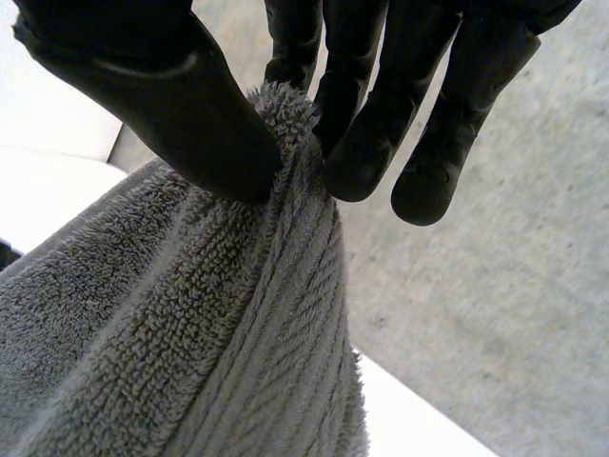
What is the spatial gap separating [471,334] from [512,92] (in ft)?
1.383

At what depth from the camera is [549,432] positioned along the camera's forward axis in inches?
24.34

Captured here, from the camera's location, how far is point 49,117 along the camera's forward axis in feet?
2.562

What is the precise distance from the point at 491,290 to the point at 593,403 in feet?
0.740

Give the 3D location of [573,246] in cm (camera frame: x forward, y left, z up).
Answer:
(60.0, -43.9, -3.3)

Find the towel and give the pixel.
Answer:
[189,334]

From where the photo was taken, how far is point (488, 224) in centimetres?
64.6

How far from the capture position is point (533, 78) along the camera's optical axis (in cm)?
61.4

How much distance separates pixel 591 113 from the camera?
585 millimetres

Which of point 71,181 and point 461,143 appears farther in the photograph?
point 71,181

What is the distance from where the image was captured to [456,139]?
11.6 centimetres

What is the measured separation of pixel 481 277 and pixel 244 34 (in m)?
0.693

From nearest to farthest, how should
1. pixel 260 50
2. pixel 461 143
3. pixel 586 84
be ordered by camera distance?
pixel 461 143, pixel 586 84, pixel 260 50

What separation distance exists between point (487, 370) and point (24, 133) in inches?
39.30

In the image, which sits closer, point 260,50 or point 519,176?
point 519,176

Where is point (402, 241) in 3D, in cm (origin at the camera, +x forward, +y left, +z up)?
(70.2, -19.0, -3.0)

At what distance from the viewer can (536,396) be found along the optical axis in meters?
0.624

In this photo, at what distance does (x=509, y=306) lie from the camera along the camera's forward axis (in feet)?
2.088
